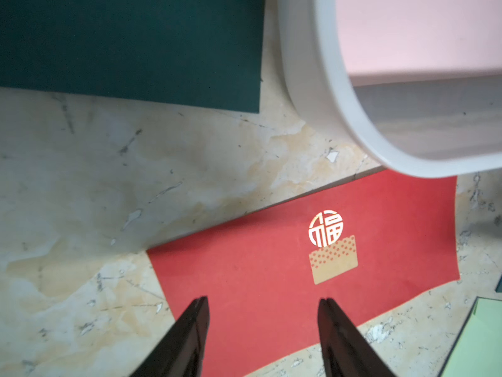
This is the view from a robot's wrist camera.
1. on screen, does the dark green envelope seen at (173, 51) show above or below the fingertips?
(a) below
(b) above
b
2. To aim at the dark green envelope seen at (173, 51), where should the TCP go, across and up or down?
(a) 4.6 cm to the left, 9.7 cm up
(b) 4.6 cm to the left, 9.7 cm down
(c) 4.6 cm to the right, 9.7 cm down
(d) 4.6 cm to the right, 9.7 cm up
a
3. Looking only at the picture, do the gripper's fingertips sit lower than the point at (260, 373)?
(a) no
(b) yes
a
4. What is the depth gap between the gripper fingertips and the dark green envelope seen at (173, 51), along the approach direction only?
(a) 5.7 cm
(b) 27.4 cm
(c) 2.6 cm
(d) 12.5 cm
a
